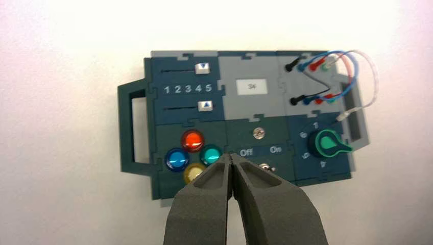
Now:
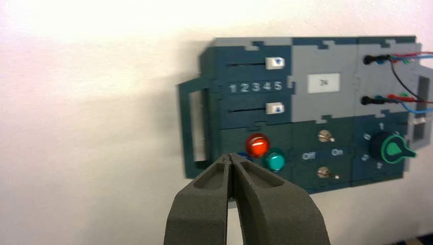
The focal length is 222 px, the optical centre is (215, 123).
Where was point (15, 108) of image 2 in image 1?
[78, 96]
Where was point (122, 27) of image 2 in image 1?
[168, 42]
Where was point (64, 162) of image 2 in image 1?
[107, 144]
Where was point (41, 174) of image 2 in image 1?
[85, 154]
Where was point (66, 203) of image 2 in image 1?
[101, 185]
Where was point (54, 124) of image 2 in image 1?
[105, 111]
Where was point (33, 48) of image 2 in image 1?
[102, 53]
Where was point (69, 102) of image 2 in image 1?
hidden
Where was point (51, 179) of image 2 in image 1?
[93, 160]
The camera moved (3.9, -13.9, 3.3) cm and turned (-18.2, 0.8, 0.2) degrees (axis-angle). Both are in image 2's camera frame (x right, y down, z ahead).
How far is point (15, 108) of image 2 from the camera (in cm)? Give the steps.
In image 1: (78, 96)
Lens distortion: small
Without the rotation = (78, 96) rotated by (18.2, -0.8, -0.2) degrees = (60, 19)
Parallax in y = 19 - 108 = -89 px
Pixels from centre = 19 - 123 = -104 px
Depth = (focal length · move down - pixels from centre · move ahead) / parallax = (222 · (-13.9) - (-104) · 3.3) / (-89) = (-3085.8 - (-343.2)) / (-89) = -2742.6 / (-89) = 30.8 cm
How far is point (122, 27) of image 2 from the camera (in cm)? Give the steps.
In image 1: (168, 42)
Lens distortion: small
Without the rotation = (168, 42) rotated by (18.2, -0.8, -0.2) degrees = (155, -52)
Parallax in y = -52 - 27 = -79 px
Pixels from centre = -52 - 123 = -175 px
Depth = (focal length · move down - pixels from centre · move ahead) / parallax = (222 · (-13.9) - (-175) · 3.3) / (-79) = (-3085.8 - (-577.5)) / (-79) = -2508.3 / (-79) = 31.8 cm
